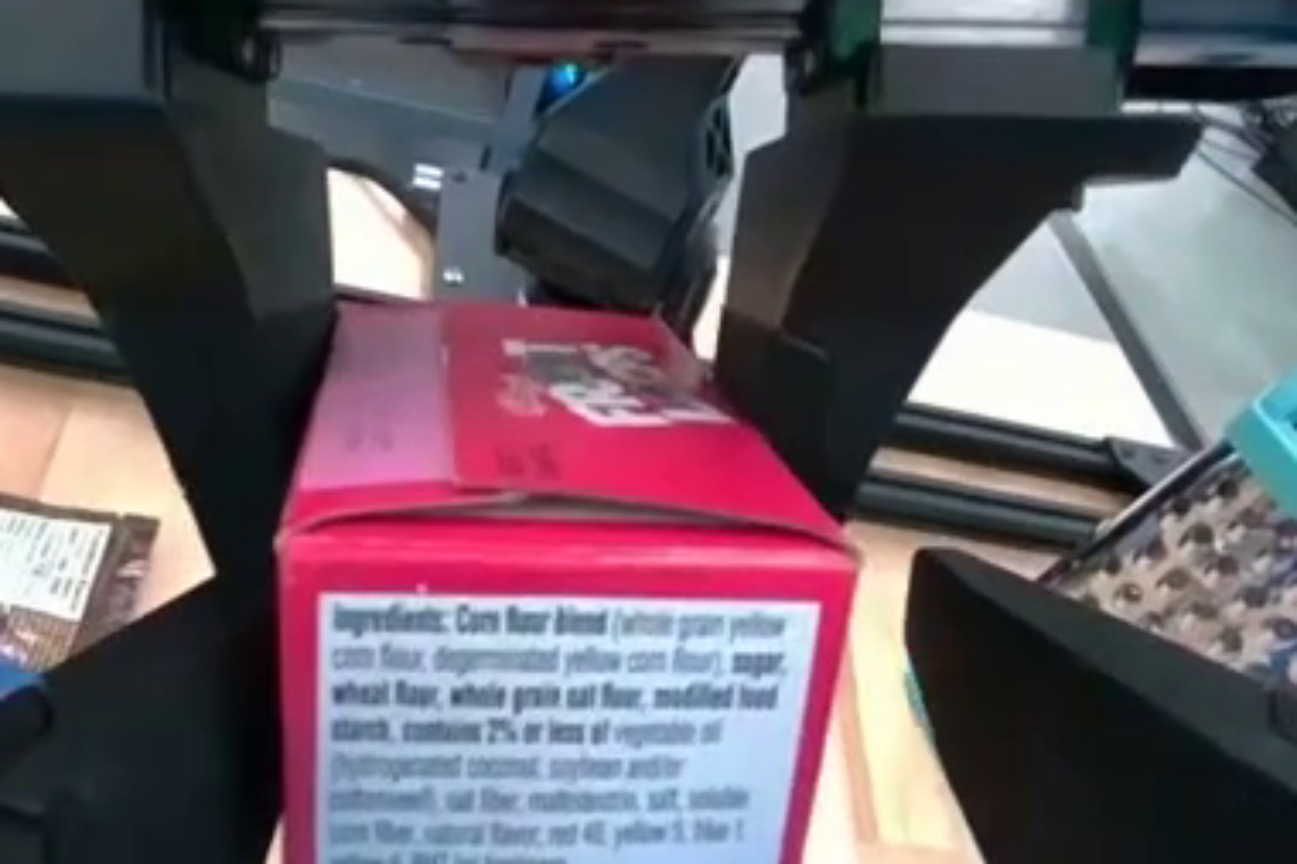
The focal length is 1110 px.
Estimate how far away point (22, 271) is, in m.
0.498
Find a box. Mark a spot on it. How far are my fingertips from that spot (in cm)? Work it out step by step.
Where the fingertips would meet: pixel (628, 599), depth ≈ 10.9 cm
Box: pixel (568, 561), depth ≈ 8.0 cm
Forward = object depth − fingertip depth = 8.0 − 10.9 = -2.9 cm
Right of the fingertips ≈ -0.7 cm
Down from the fingertips ≈ -0.8 cm
Straight-line distance = √(forward² + right² + down²) = √((-2.9)² + (-0.7)² + (-0.8)²) = 3.1 cm
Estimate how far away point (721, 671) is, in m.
0.084
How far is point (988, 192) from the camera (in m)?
0.094
